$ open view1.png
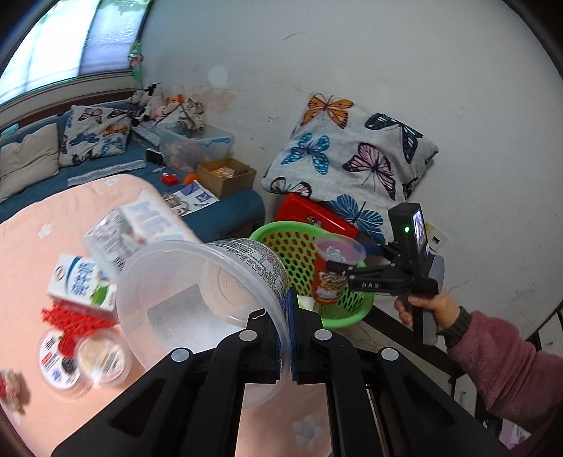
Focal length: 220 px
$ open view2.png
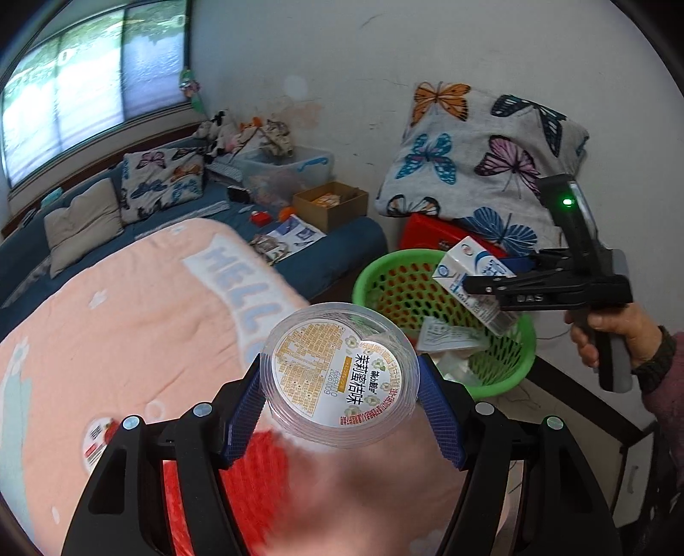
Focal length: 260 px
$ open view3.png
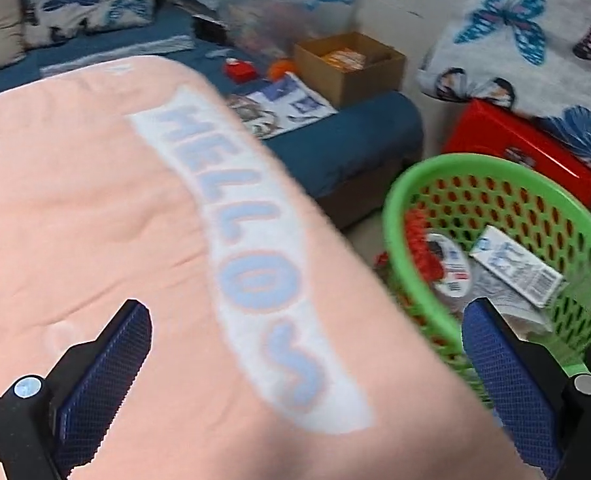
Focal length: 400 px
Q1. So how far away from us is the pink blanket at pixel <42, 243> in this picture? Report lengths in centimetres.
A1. 28.0 cm

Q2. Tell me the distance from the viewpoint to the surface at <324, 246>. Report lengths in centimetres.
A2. 31.0 cm

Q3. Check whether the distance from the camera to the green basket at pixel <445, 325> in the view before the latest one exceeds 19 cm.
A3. yes

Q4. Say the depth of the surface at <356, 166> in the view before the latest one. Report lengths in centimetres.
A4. 107.4 cm

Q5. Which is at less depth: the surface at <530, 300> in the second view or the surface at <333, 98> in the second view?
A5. the surface at <530, 300> in the second view

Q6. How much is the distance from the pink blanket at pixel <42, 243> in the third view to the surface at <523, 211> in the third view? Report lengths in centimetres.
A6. 50.1 cm

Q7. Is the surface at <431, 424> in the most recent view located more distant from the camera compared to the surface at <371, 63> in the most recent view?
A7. no

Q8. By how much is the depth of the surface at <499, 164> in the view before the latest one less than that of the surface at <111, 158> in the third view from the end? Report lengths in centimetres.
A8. 56.8 cm

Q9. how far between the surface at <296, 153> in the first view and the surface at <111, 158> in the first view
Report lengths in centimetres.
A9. 128.7 cm

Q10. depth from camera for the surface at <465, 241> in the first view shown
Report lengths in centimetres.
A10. 70.5 cm

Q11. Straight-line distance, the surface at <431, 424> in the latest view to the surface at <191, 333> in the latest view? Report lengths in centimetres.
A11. 16.0 cm

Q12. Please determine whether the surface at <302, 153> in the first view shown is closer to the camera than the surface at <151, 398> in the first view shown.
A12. no

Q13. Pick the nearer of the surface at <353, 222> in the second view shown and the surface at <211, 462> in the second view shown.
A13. the surface at <211, 462> in the second view shown

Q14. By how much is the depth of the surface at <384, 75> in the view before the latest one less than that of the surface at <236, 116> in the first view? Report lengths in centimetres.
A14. 35.3 cm

